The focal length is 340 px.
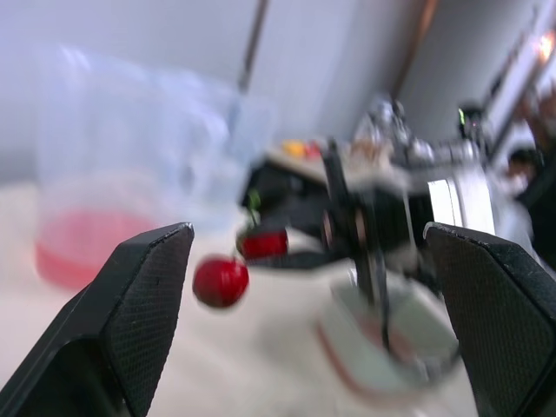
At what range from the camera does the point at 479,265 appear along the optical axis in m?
0.075

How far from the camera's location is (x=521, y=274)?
6.5 centimetres

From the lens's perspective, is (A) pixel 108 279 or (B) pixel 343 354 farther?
(B) pixel 343 354

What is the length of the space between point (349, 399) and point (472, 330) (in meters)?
0.360

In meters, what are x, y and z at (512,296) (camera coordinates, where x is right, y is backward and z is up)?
(0.044, -0.064, -0.016)

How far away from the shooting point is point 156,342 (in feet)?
0.238

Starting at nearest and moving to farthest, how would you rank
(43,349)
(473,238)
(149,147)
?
(43,349), (473,238), (149,147)

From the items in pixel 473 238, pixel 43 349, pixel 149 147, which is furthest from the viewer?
pixel 149 147

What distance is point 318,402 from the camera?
0.367 m

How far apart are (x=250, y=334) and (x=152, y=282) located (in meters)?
0.387

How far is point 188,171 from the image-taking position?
15.85 inches

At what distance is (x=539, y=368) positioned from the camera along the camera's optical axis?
58mm

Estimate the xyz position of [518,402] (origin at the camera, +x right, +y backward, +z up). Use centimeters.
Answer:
(4.4, -6.3, -3.6)

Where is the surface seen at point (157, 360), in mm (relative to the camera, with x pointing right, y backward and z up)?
(-26, -73, -32)

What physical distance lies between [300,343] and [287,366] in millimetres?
44

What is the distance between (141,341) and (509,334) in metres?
0.070

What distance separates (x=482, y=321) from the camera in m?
0.072

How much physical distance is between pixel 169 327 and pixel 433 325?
460mm

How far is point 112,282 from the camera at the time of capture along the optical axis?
6.3cm

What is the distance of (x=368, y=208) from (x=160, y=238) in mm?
135

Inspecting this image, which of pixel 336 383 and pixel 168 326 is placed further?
pixel 336 383

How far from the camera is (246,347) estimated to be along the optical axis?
408 millimetres
